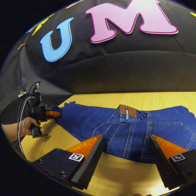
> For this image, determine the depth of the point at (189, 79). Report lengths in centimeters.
22.4 centimeters
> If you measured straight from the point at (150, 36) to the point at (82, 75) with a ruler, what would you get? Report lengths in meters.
0.440 meters
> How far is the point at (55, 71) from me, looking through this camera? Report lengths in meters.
0.597 meters
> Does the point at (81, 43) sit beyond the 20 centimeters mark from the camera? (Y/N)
Y
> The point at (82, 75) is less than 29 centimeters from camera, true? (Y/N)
N
